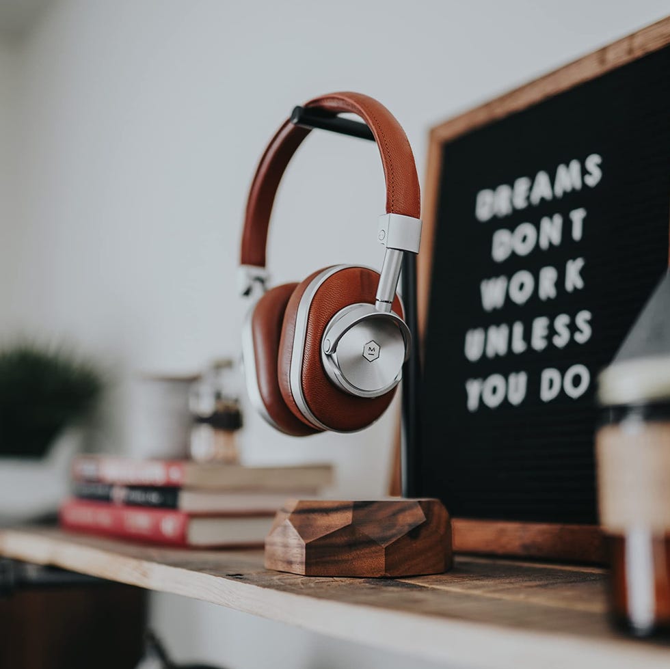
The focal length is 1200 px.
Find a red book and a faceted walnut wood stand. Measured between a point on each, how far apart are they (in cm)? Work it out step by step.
Red book: pixel (166, 524), depth ≈ 90.0 cm
Faceted walnut wood stand: pixel (359, 538), depth ≈ 67.0 cm
Gap across the image ≈ 14.3 cm
Depth gap = 90.0 − 67.0 = 23.0 cm
Distance = √(gap across the image² + depth gap²) = √(14.3² + 23.0²) = 27.1 cm
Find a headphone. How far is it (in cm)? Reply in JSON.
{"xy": [336, 305], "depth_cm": 66.5}
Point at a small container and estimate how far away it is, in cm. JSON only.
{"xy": [216, 415], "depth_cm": 101.0}
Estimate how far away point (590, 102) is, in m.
0.793
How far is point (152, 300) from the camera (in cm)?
133.0
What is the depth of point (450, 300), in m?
0.877
